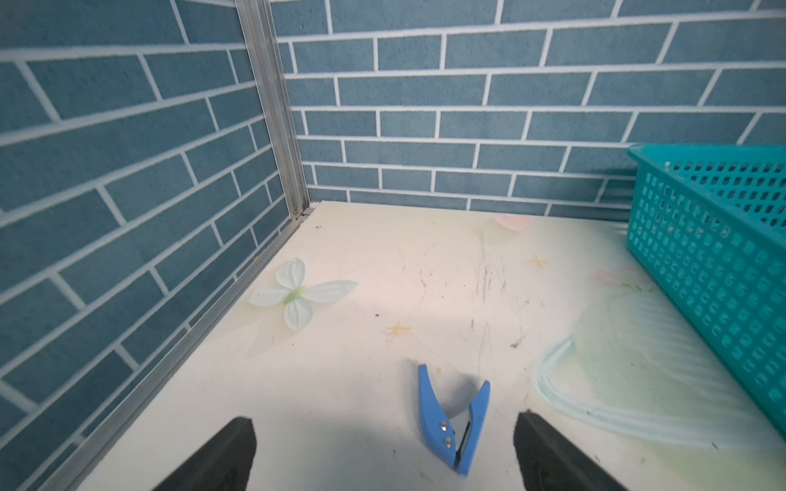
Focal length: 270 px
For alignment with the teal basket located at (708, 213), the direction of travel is right.
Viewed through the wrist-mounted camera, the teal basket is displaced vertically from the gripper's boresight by 2.1 centimetres up.
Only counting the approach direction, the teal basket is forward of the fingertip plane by 15.3 centimetres.
